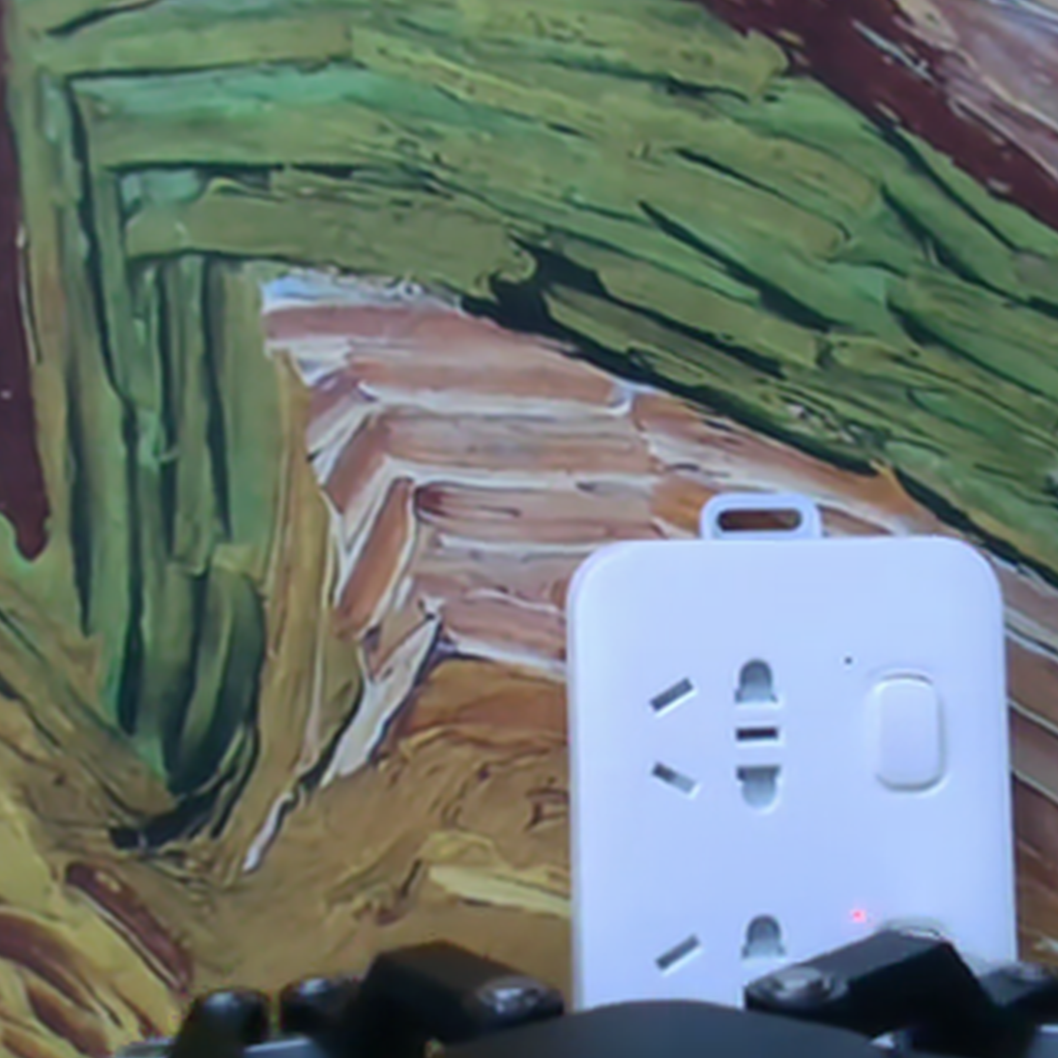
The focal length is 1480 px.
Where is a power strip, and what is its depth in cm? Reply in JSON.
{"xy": [782, 654], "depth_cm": 24.1}
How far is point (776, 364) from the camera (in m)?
0.27
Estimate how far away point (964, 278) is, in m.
0.28
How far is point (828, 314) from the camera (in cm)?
27.2
